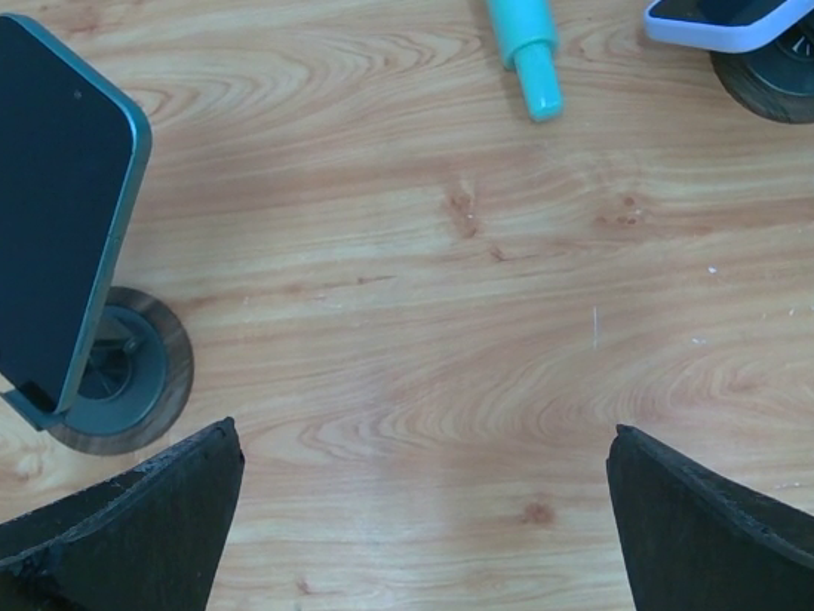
Suppose the round-based stand located at (141, 367) and a cup placed at the exact middle of the image trade positions. Which way does the round-based stand located at (141, 367) travel, left or right?
Answer: Right
Gust hitting the round-based stand located at (141, 367) on its outward-facing side: would it move left or right in the photo?
Answer: Right
With the camera turning leftward, would whatever is at the centre of the current view leave the shot earlier or later than the phone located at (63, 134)?
Answer: Earlier
